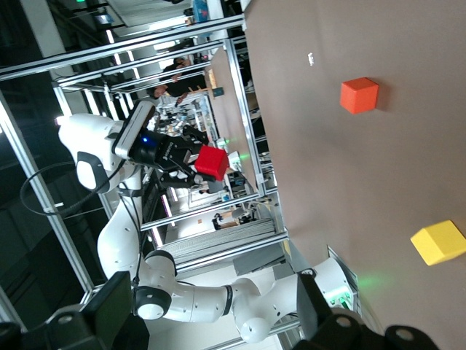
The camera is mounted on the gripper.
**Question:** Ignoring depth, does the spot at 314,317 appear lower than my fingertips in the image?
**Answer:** yep

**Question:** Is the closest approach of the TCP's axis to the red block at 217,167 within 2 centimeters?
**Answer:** nope

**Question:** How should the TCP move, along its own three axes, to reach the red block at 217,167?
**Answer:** left by 1.8 centimeters, up by 3.4 centimeters, forward by 36.7 centimeters

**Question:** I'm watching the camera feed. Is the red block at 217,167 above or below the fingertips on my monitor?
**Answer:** above

